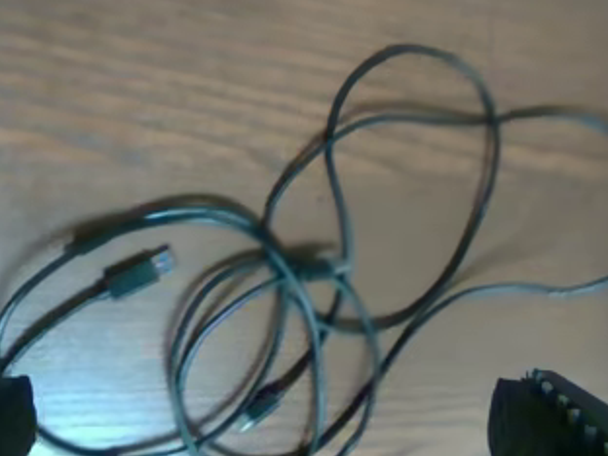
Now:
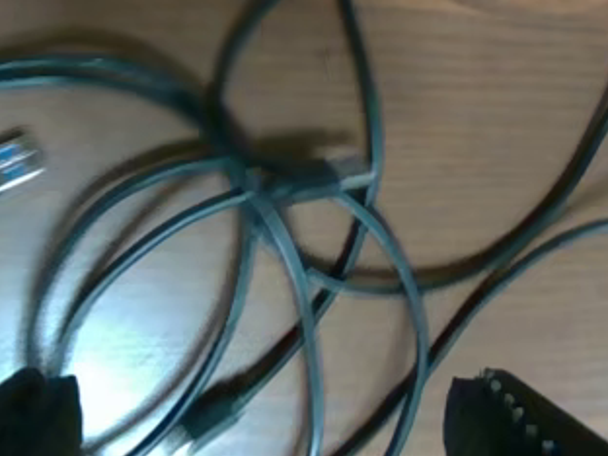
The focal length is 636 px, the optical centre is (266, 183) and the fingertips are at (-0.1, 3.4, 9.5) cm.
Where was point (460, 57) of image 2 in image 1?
[392, 199]
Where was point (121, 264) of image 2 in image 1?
[219, 317]
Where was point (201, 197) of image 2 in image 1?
[261, 280]
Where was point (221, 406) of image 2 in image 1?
[268, 399]
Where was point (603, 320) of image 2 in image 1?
[478, 348]
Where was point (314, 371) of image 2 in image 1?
[318, 379]
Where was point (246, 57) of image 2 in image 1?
[280, 203]
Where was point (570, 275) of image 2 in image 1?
[456, 321]
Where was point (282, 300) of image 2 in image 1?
[300, 337]
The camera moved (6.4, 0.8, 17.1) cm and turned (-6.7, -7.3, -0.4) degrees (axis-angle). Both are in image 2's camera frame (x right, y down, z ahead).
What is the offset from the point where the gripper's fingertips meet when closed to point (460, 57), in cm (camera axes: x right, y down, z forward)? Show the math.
Same point in image 1: (392, 199)
Lens distortion: small
With the camera's turn undone = (392, 199) rotated by (6.7, 7.3, 0.4) degrees = (480, 125)
Parallax in y = 125 - 57 = 68 px
Pixels from centre = 125 - 183 = -58 px
Depth = (focal length · move down - pixels from centre · move ahead) / parallax = (636 · 0.8 - (-58) · 17.1) / 68 = (508.8 - (-991.8)) / 68 = 1500.6 / 68 = 22.1 cm
Right of the camera = (x - centre x) · depth / focal length = (460 - 266) · 22.1 / 636 = 6.7 cm
Down from the camera = (y - centre y) · depth / focal length = (57 - 183) · 22.1 / 636 = -4.4 cm
From the fingertips = (right, down, depth) - fingertips = (6.7, -4.4, 22.1) - (-0.1, 3.4, 9.5) = (6.8, -7.8, 12.6) cm
Between the fingers? no
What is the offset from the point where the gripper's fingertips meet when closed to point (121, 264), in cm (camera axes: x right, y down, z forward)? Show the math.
Same point in image 1: (219, 317)
Lens distortion: small
With the camera's turn undone = (219, 317) rotated by (6.7, 7.3, 0.4) degrees = (300, 241)
Parallax in x = 300 - 121 = 179 px
Pixels from centre = 300 - 266 = 34 px
Depth = (focal length · move right - pixels from centre · move ahead) / parallax = (636 · 6.4 - 34 · 17.1) / 179 = (4070.4 - 581.4) / 179 = 3489 / 179 = 19.5 cm
Right of the camera = (x - centre x) · depth / focal length = (121 - 266) · 19.5 / 636 = -4.4 cm
Down from the camera = (y - centre y) · depth / focal length = (264 - 183) · 19.5 / 636 = 2.5 cm
From the fingertips = (right, down, depth) - fingertips = (-4.4, 2.5, 19.5) - (-0.1, 3.4, 9.5) = (-4.3, -0.9, 10.0) cm
Between the fingers? no
